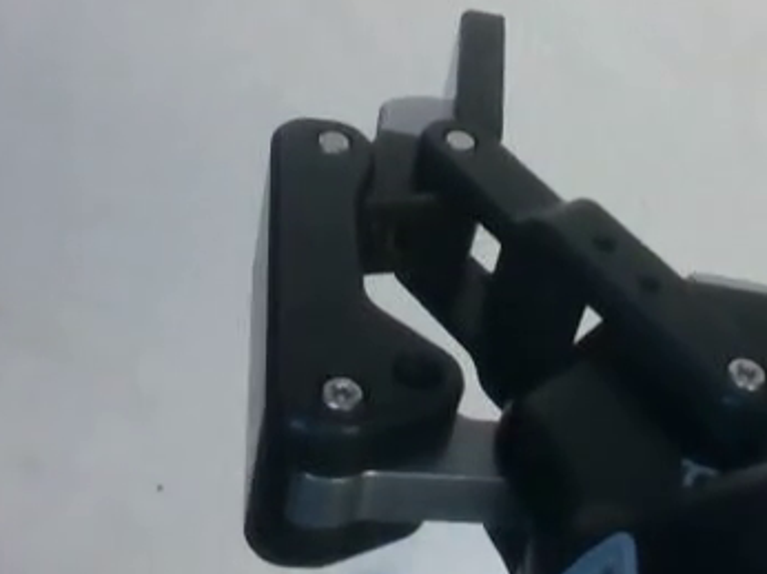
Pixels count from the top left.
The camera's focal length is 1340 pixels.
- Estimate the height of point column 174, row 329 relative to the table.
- It's 0.0 cm up.
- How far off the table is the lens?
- It's 47.5 cm up.
